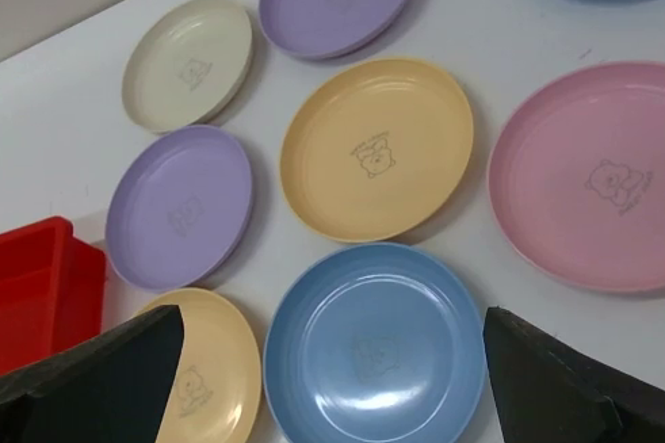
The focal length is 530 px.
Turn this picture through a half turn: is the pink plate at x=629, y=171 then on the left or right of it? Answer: Left
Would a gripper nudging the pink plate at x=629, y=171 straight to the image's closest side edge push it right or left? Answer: Right
